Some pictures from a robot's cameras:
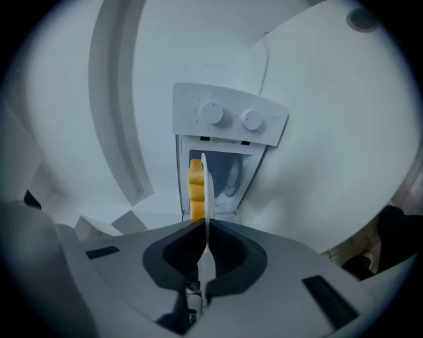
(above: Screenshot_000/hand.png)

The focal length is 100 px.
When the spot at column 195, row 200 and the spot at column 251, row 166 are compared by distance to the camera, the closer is the spot at column 195, row 200.
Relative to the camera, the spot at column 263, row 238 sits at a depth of 0.062 m.
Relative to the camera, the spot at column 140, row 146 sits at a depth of 0.546 m.
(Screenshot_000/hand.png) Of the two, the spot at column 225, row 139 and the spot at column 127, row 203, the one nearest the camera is the spot at column 225, row 139.
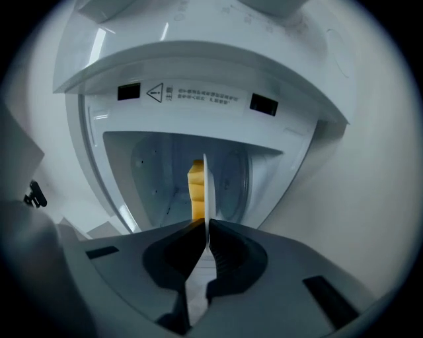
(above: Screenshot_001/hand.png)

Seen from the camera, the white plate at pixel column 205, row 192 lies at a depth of 0.109 m.
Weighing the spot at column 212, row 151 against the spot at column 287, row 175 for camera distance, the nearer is the spot at column 287, row 175.
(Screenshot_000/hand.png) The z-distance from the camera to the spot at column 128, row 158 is 0.583 m.
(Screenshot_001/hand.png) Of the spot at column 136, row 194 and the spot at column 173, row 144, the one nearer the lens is the spot at column 136, row 194.
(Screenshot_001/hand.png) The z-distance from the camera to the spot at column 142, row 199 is 0.162 m.
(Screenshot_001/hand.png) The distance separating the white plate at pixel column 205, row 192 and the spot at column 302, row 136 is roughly 0.113 m.
